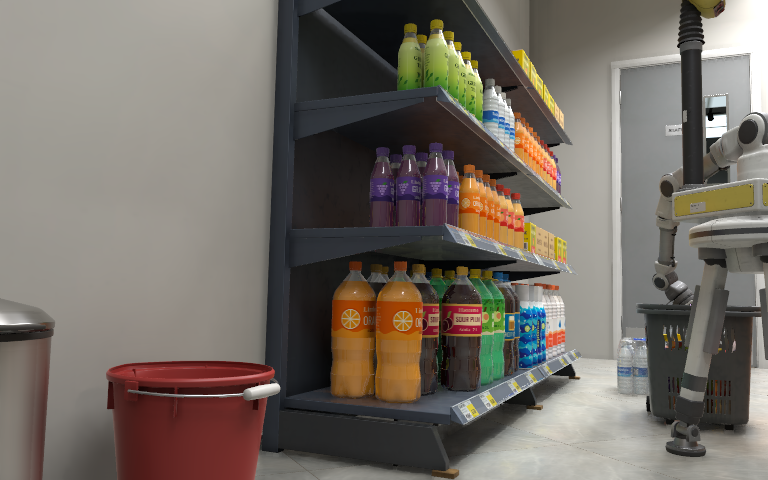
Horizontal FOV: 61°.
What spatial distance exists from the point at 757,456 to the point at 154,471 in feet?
4.99

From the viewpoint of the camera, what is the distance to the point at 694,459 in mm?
1658

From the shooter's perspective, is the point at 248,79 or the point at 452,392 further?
the point at 452,392

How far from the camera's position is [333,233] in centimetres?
163.3

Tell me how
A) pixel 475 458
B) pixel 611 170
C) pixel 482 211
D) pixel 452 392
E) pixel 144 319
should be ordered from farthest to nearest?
1. pixel 611 170
2. pixel 482 211
3. pixel 452 392
4. pixel 475 458
5. pixel 144 319

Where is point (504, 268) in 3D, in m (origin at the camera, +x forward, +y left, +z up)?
(3.152, -0.584, -0.138)

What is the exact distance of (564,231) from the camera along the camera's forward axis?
456.8cm

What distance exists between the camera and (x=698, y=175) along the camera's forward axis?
176.0cm

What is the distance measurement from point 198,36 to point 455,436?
4.141ft

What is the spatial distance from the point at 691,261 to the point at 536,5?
213.7 centimetres

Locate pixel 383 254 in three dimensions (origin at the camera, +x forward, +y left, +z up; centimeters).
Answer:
(227.4, 0.2, -5.1)

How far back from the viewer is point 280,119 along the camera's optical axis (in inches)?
67.25

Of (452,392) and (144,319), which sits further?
(452,392)

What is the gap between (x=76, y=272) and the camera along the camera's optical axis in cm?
115.3

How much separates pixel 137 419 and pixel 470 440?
1.06 meters

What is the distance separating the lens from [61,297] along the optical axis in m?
1.12

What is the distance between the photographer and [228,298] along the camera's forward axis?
1.54 m

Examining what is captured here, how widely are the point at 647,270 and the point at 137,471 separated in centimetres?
394.4

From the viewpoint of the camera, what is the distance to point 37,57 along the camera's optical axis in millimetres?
1089

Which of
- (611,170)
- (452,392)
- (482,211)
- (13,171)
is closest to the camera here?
(13,171)

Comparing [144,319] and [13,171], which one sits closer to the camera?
[13,171]

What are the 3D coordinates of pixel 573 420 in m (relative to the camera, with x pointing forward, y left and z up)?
(2.154, -0.627, -0.598)

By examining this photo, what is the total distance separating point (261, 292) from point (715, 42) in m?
3.88
